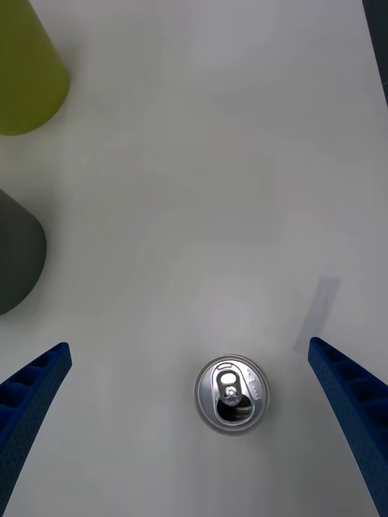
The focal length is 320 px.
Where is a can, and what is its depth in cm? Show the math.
Location: (230, 393)
Opposite edges: (232, 354), (232, 435)
Apparent size = 435 - 354 = 81 px
Real size: about 5.2 cm
Distance from the camera = focal length * real size / apparent size = 320 * 5.2 / 81 = 20.5 cm
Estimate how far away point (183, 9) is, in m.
0.489
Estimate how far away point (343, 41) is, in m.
0.412
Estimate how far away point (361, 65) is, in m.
0.397
